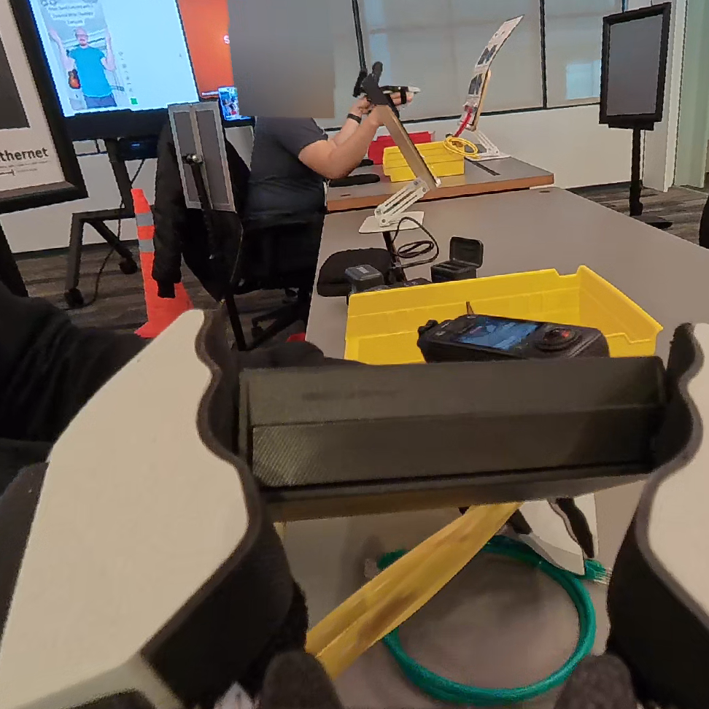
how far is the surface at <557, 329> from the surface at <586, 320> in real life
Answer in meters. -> 0.392 m.
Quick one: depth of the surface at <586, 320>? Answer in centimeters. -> 65.3 cm.
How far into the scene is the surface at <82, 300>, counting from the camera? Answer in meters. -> 3.759 m.
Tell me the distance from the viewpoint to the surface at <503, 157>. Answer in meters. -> 2.397 m.
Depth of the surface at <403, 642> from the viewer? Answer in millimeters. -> 361 mm.
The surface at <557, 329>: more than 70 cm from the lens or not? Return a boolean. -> False
